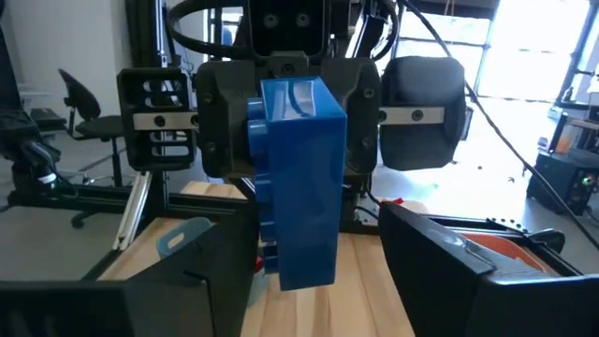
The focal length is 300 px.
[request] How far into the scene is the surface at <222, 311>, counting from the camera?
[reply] ~0.2 ft.
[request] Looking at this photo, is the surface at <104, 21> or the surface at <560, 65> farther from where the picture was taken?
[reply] The surface at <560, 65>.
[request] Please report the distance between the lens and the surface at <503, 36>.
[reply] ~12.0 ft.
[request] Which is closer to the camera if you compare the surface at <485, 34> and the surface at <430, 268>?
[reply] The surface at <430, 268>.
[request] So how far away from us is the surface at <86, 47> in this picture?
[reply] ~9.7 ft.
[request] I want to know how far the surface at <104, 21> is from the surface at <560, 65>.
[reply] ~16.0 ft.
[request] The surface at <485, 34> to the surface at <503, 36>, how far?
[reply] ~0.6 ft.
